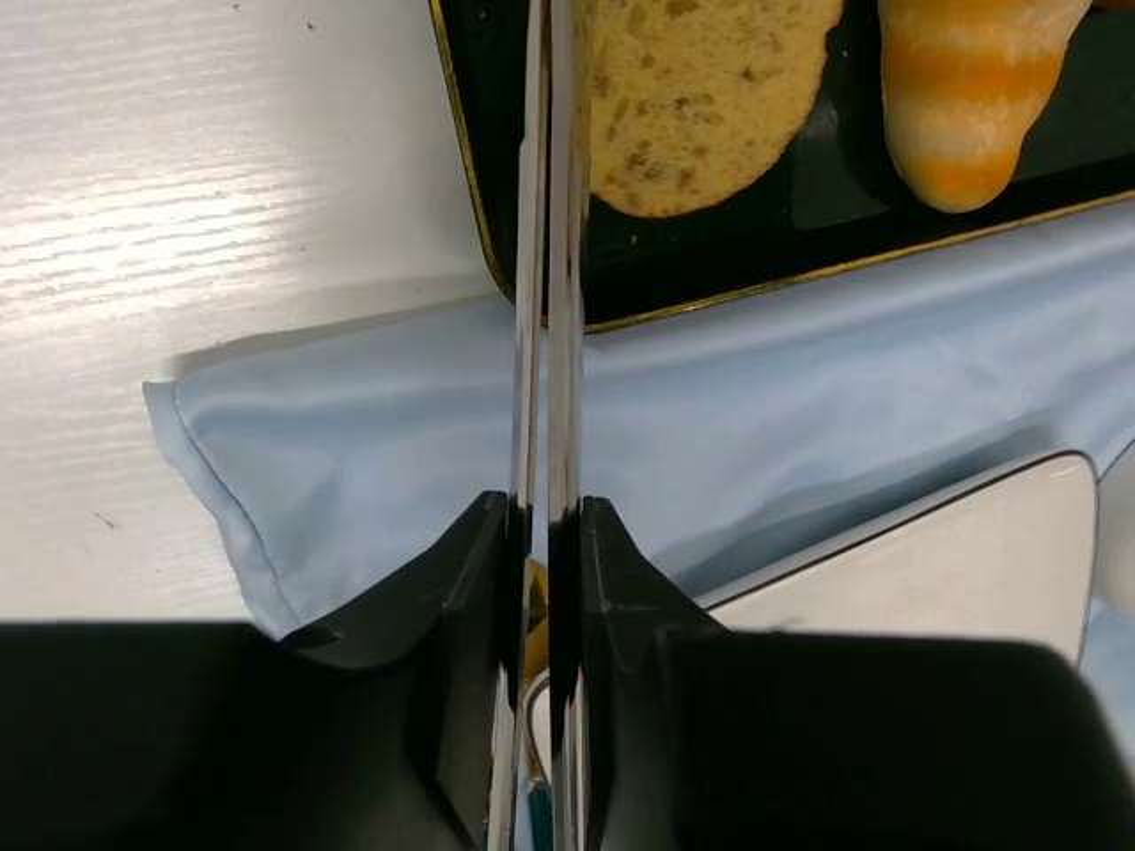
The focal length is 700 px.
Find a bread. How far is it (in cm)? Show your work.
Location: (706, 84)
Edge pixels: (593, 109), (809, 109)
Size in pixels = 809 - 593 = 216 px
Physical size ~ 5.5 cm
Distance = focal length * physical size / size in pixels = 700 * 5.5 / 216 = 17.8 cm
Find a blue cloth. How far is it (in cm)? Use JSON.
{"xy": [754, 426], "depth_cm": 25.2}
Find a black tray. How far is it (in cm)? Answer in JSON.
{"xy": [834, 208], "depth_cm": 22.9}
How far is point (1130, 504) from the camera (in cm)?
29.5
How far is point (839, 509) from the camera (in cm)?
27.6
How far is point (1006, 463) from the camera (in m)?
0.27
